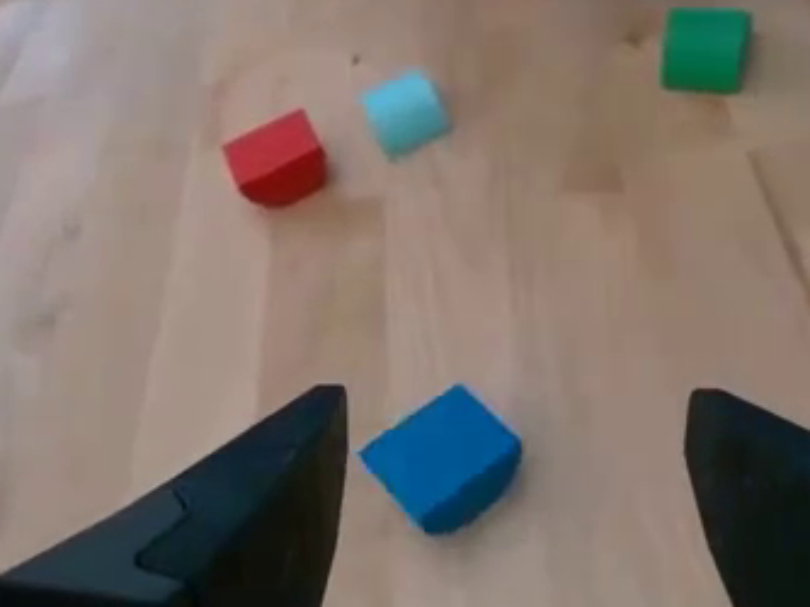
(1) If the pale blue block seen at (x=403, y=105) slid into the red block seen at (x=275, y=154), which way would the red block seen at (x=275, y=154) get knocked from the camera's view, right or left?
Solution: left
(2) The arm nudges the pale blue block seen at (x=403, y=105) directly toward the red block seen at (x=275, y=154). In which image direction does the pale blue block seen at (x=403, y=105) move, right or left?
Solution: left
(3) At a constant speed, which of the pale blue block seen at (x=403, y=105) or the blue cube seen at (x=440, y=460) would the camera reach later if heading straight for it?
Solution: the pale blue block
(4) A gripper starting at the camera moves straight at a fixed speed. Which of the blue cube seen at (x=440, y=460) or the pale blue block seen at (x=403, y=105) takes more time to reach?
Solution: the pale blue block
